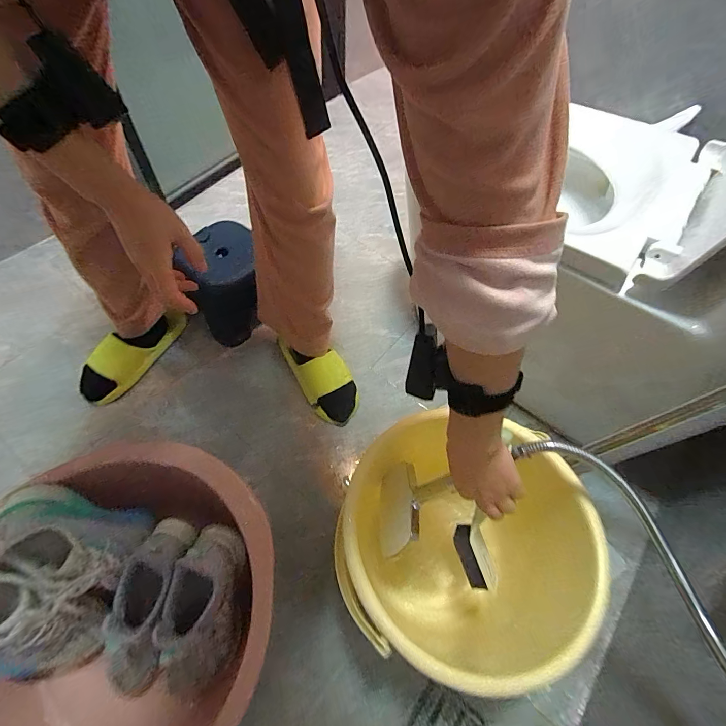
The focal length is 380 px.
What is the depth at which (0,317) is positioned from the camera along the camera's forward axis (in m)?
0.93

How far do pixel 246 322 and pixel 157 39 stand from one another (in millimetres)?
827

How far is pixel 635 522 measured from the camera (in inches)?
29.03

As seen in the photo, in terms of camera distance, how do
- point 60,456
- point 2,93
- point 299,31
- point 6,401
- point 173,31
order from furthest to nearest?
point 173,31, point 6,401, point 60,456, point 299,31, point 2,93

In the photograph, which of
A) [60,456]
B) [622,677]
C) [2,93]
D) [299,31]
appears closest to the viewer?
[2,93]

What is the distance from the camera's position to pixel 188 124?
1.12 m

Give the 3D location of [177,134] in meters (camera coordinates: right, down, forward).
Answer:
(-0.545, -0.672, 1.114)

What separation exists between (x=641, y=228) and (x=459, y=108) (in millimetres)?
503

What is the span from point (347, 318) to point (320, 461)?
1.201ft

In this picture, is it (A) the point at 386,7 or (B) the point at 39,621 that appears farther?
(B) the point at 39,621

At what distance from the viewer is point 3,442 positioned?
762 mm

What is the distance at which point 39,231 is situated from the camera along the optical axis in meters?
1.01

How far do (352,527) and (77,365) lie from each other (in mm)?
815

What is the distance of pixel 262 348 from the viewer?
2.995 ft

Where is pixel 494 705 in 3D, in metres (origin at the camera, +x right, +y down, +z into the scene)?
(0.205, 0.533, 0.589)

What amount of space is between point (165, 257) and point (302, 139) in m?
0.22

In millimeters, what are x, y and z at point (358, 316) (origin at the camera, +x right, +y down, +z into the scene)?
(-12, -118, 963)

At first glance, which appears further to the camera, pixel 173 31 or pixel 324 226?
pixel 173 31

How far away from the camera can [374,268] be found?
1049 mm

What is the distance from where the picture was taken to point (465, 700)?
59.4 cm

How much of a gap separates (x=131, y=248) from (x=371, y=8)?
0.35 m

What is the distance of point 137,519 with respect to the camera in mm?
613

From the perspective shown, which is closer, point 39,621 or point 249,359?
point 39,621
